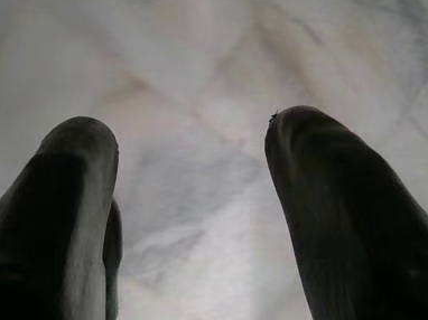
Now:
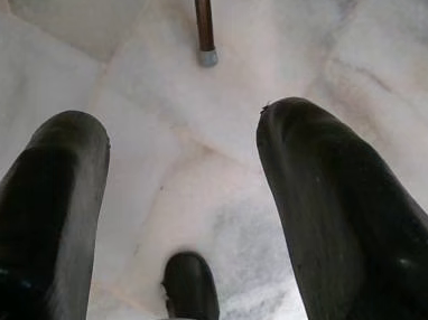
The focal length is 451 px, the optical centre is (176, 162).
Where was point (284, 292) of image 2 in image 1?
[202, 231]
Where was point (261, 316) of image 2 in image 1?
[178, 253]
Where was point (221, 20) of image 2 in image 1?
out of view
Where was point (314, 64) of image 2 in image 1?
[254, 8]
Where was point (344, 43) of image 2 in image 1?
out of view
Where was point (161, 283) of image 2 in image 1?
hidden
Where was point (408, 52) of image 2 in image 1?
[342, 9]
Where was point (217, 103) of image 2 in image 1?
[154, 36]
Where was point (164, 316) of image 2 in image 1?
hidden
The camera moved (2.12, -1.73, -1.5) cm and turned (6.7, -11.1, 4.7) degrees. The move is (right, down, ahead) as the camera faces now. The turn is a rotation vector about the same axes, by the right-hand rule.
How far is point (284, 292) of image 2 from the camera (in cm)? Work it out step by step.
In image 1: (202, 231)
Lens distortion: small
Corrected for the turn = (202, 231) rotated by (-6.7, 11.1, -4.7) degrees = (302, 283)
Parallax in x = 302 − 284 = 18 px
Pixels from centre = 302 − 176 = 126 px
Depth = (focal length × move right − pixels from centre × move ahead) ÷ parallax = (451 × 2.12 − 126 × (-1.5)) ÷ 18 = (956.12 − (-189)) ÷ 18 = 1145.12 ÷ 18 = 63.6 cm
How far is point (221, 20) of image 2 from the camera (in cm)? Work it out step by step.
In image 1: out of view, so can't triangulate
Depth by eye ≈ 66.5 cm
